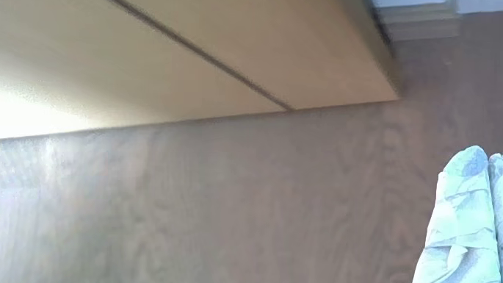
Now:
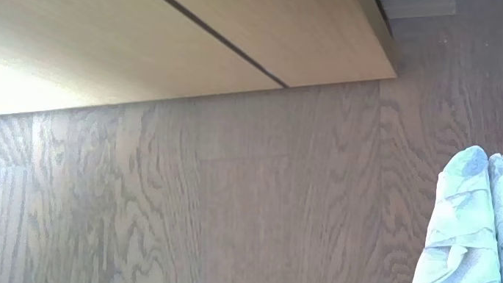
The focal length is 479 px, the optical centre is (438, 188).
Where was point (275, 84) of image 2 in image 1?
[279, 107]
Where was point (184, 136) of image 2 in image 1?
[190, 158]
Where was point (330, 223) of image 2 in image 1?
[334, 245]
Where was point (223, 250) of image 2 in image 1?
[229, 271]
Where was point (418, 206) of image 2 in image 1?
[420, 225]
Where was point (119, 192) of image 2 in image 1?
[127, 214]
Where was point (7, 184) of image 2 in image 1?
[17, 206]
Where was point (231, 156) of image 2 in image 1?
[237, 178]
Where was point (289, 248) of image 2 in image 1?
[294, 270]
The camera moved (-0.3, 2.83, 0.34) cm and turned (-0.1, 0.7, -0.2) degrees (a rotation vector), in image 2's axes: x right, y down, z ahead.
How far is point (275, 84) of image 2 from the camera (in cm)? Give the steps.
Same point in image 1: (279, 107)
Lens distortion: small
Without the rotation = (279, 107) rotated by (0.1, -0.7, 0.2) degrees = (273, 105)
Shift in y = 105 - 84 = 21 px
Pixels from centre = 105 - 188 = -83 px
Depth = (focal length * move down - pixels from centre * move ahead) / shift = (479 * 2.83 - (-83) * 0.34) / 21 = (1355.57 - (-28.22)) / 21 = 1383.79 / 21 = 65.9 cm
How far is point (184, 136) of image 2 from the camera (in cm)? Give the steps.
Same point in image 1: (190, 158)
Lens distortion: small
Without the rotation = (190, 158) rotated by (0.1, -0.7, 0.2) degrees = (183, 156)
Shift in y = 156 - 136 = 20 px
Pixels from centre = 156 - 188 = -32 px
Depth = (focal length * move down - pixels from centre * move ahead) / shift = (479 * 2.83 - (-32) * 0.34) / 20 = (1355.57 - (-10.88)) / 20 = 1366.45 / 20 = 68.3 cm
